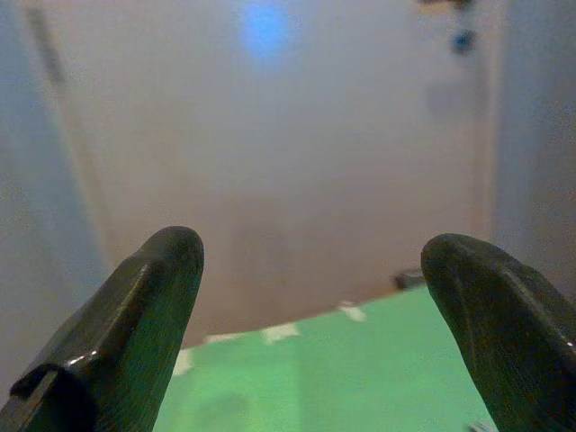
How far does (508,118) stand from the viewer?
0.829 metres

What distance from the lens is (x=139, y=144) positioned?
765 mm

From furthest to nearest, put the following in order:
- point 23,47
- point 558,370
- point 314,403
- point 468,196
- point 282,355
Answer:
point 468,196 → point 23,47 → point 282,355 → point 314,403 → point 558,370

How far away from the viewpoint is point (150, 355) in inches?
2.72

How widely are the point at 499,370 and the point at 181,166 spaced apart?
0.783 metres

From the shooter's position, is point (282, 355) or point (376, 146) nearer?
point (282, 355)

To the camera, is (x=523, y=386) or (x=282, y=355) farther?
(x=282, y=355)

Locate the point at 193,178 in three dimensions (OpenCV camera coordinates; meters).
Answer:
(-0.216, -0.085, 0.798)

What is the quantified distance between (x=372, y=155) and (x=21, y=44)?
2.353 feet

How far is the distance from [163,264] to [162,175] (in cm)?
76.5

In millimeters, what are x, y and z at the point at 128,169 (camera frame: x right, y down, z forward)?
(-351, -103, 781)

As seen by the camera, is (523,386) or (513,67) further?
(513,67)

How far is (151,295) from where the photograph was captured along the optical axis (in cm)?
6.9

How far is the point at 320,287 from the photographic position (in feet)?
2.977

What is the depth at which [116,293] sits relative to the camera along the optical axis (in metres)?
0.066

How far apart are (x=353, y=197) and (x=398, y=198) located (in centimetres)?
10.9

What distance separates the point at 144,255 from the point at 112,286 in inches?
0.49

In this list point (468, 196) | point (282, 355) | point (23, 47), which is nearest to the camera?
point (282, 355)

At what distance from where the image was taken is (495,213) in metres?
0.899

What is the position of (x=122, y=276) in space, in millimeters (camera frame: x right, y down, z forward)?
(-33, 11, 71)

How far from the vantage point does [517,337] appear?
0.066 meters

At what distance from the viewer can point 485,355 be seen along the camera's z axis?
0.075 metres

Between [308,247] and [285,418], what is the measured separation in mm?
523
